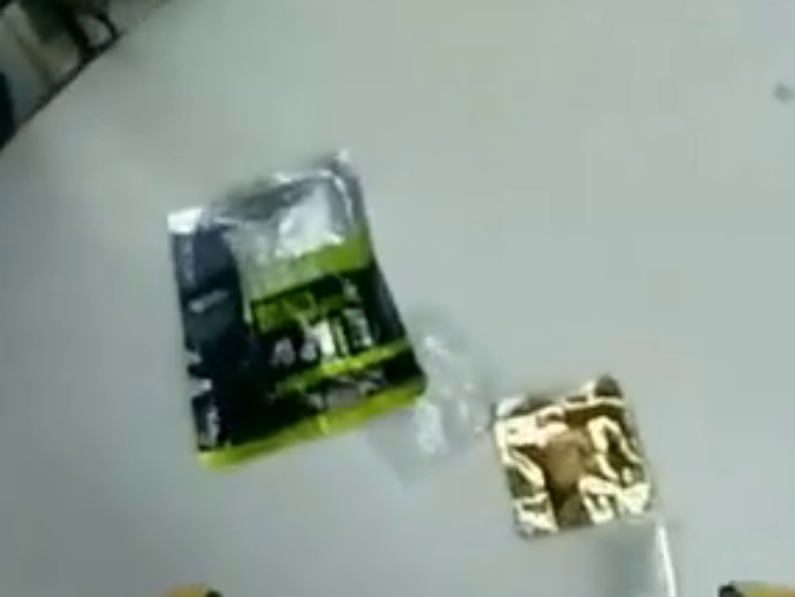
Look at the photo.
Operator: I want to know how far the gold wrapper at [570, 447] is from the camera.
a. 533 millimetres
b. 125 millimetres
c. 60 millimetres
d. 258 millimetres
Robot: d
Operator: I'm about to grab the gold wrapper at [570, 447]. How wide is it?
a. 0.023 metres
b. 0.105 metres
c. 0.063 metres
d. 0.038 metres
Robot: c
